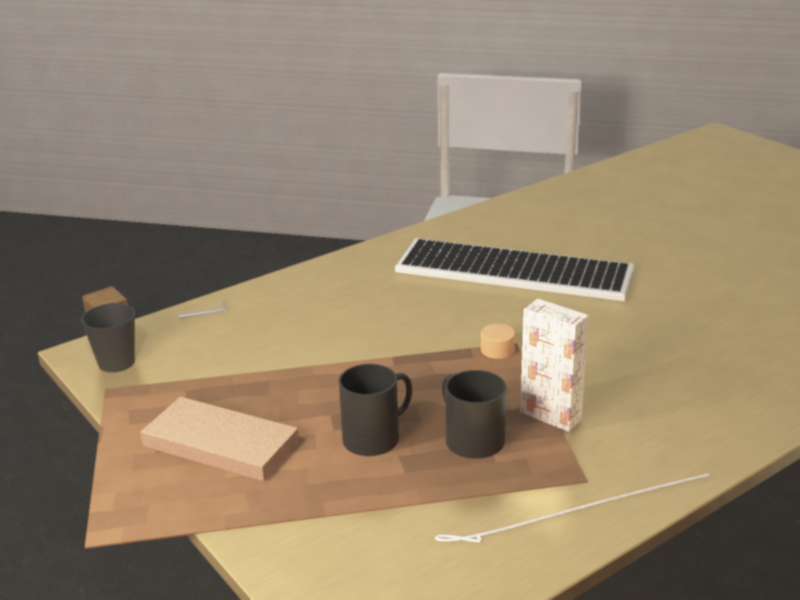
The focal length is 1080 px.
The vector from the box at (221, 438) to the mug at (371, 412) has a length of 0.2 meters.
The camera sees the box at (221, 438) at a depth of 1.6 meters.
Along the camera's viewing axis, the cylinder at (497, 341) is 1.8 meters out.
